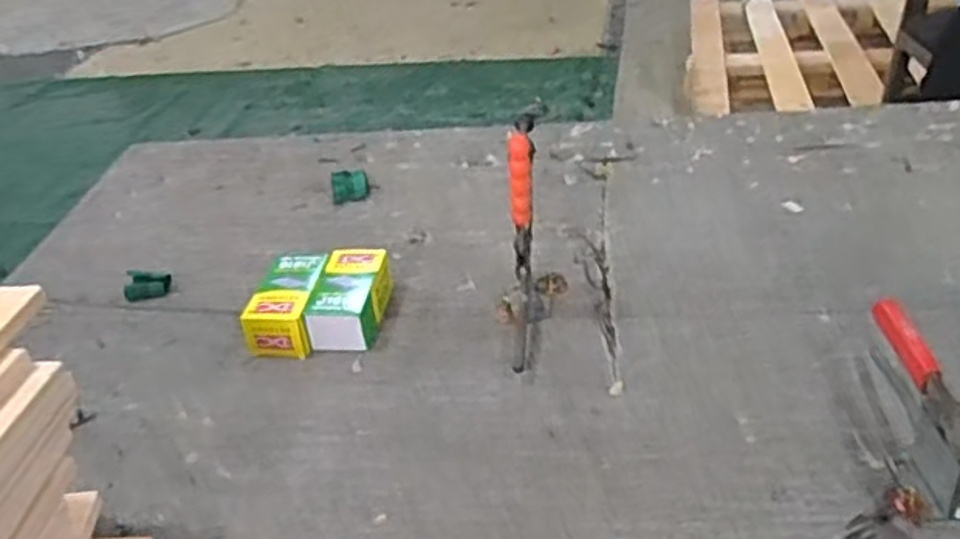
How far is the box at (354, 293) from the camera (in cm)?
94.0
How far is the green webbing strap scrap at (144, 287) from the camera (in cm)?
102.6
